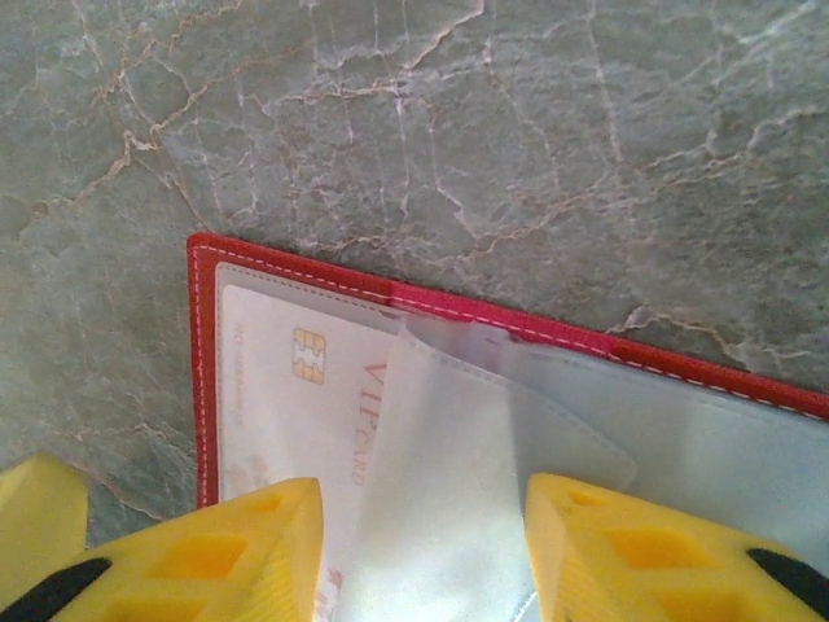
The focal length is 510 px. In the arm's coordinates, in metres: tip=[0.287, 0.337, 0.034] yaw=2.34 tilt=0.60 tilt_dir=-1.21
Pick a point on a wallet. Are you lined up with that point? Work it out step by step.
Wallet: pixel (421, 401)
Spot straight below the gripper: (440, 479)
Gap right in the picture ≈ -0.004 m
Gap up in the picture ≈ 0.015 m
Picture right, in the arm's axes = (cos(yaw), sin(yaw)) = (cos(2.34), sin(2.34)) = (-0.696, 0.718)
Picture up, in the arm's axes = (-sin(yaw), cos(yaw)) = (-0.718, -0.696)
Move = gap right · picture right + gap up · picture up = -0.004 · (-0.696, 0.718) + 0.015 · (-0.718, -0.696) = (-0.008, -0.013) m
New position = tip + move = (0.287, 0.337) + (-0.008, -0.013) = (0.279, 0.324) m
Length of the move = √((-0.008)² + (-0.013)²) = 0.015 m
Lined up (within 0.02 m)? 0.015 < 0.02, so yes
